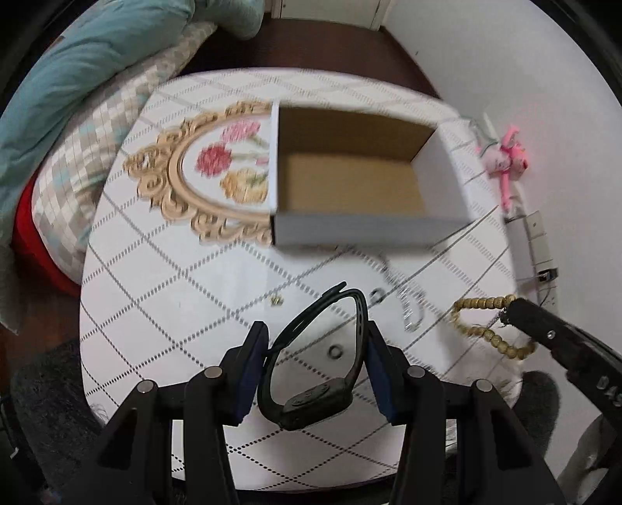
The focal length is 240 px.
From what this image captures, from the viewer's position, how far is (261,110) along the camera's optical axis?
26.2 cm

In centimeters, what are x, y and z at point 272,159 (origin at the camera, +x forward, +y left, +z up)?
(16.2, 3.0, 7.8)

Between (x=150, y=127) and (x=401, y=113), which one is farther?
(x=401, y=113)

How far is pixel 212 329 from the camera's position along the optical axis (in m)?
0.19

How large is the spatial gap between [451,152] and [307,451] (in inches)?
12.93

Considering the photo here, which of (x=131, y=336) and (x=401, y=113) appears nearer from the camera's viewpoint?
(x=131, y=336)

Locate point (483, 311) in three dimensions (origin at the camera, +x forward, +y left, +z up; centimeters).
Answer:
(23.6, -21.1, -5.8)

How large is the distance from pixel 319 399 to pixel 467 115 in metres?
1.22

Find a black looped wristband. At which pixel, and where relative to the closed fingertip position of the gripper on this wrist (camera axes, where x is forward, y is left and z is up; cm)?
[319,357], offset (7.0, -0.6, -4.8)

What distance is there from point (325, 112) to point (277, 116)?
5.1 cm

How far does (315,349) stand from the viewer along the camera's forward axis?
0.20 metres

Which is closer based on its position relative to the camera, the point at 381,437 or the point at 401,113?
the point at 381,437

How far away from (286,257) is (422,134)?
20.5 centimetres

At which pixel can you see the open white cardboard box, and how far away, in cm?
(361, 229), 19.4 cm

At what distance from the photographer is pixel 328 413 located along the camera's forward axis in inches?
3.78

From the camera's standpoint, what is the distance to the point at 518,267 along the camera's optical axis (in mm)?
630

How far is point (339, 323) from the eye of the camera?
211mm

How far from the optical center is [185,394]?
0.200 ft

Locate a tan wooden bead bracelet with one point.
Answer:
[487, 326]

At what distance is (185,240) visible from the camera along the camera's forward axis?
20.9 cm
